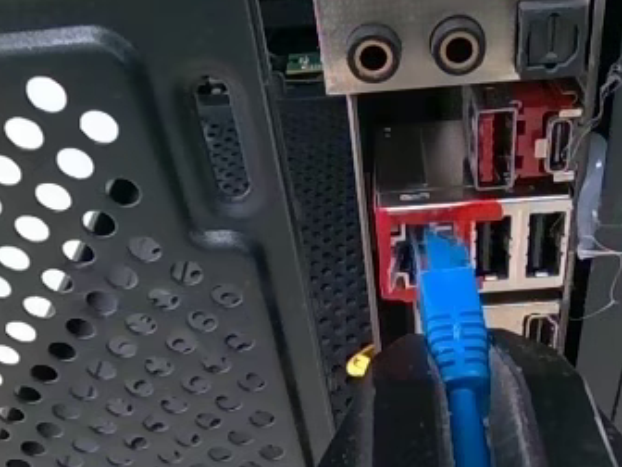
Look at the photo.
How distant is pixel column 252, row 286 from pixel column 484, row 191 in inches? Answer in a sentence.
=> That's roughly 1.6 inches.
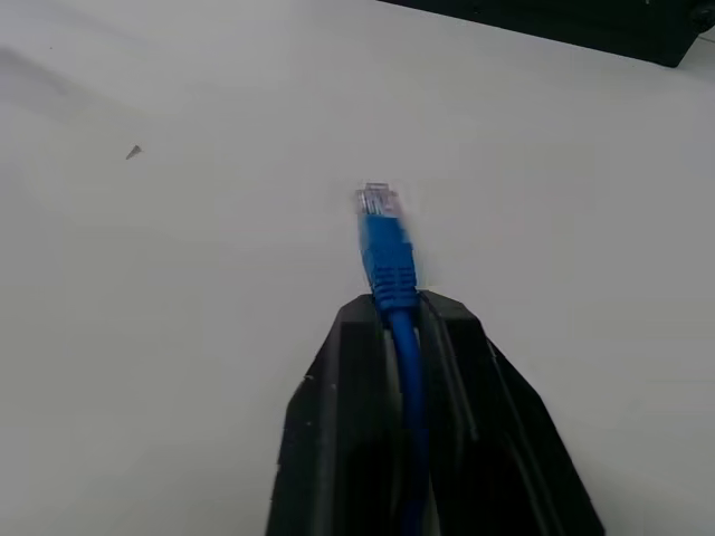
How distant is pixel column 408, row 421 from pixel column 326, row 254 in inches? Answer in a sentence.
=> That's roughly 2.0 inches.
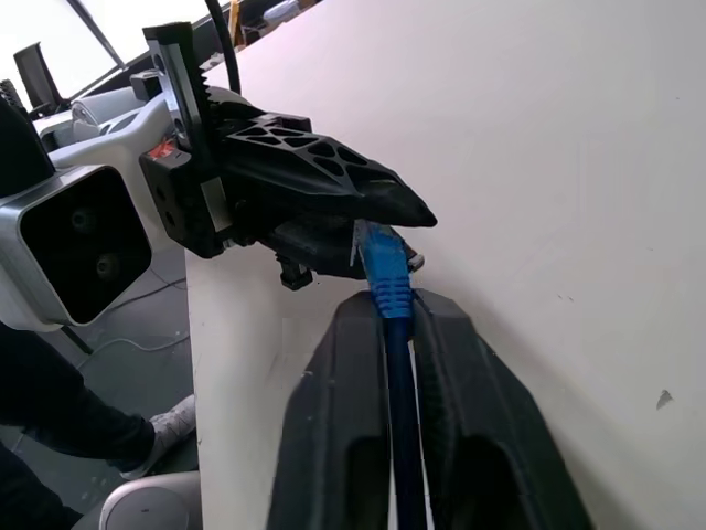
How distant is pixel column 337, row 179 from pixel column 521, row 236 in inches? Answer in a sentence.
=> That's roughly 4.6 inches.
